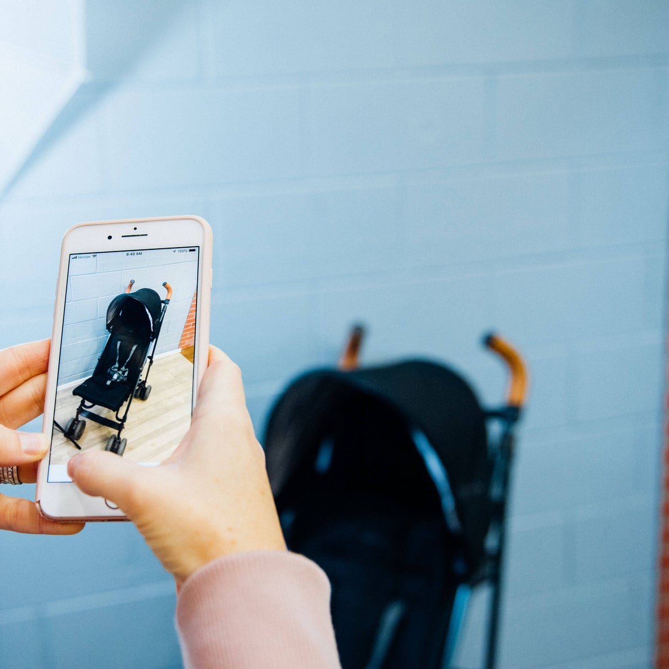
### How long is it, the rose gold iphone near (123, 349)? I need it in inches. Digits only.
5.7

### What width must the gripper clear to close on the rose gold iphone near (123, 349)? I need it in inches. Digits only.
2.8

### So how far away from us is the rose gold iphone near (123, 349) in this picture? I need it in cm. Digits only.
36.8

